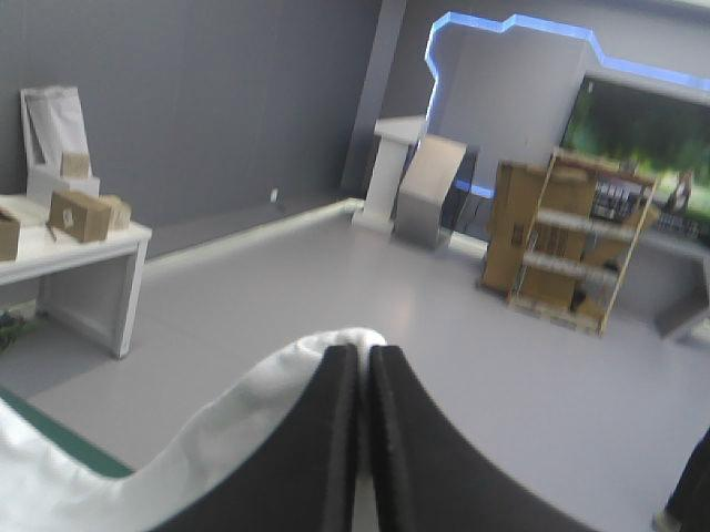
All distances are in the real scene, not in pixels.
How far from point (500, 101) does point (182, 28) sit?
3.656 m

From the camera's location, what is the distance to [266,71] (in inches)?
178.74

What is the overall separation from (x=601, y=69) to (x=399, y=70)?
7.278 feet

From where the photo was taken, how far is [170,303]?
10.818 feet

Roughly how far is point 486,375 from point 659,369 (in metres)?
1.761

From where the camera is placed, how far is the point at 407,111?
21.451 ft

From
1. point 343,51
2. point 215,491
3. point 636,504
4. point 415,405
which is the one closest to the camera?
point 215,491

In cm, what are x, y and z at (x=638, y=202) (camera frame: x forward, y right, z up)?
(459.3, 236.3, 31.8)

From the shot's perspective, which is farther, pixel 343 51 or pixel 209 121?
pixel 343 51

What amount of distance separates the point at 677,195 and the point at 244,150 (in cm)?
386.6

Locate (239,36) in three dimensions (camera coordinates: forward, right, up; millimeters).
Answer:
(4029, -839, 1496)

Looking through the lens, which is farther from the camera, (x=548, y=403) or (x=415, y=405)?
(x=548, y=403)

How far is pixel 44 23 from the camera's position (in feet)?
8.600

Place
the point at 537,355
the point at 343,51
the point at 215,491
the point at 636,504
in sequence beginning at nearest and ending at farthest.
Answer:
the point at 215,491, the point at 636,504, the point at 537,355, the point at 343,51

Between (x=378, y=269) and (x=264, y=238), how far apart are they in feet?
3.493

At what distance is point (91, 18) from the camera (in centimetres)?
284.3

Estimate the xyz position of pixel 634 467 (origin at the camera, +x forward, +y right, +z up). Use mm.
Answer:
(2895, 1465, -1188)

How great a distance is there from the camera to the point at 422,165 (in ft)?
19.158

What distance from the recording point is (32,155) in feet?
8.795

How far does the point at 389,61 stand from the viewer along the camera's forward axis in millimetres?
6573

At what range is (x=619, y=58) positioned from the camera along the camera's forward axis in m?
5.336

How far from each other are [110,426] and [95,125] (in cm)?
171.9
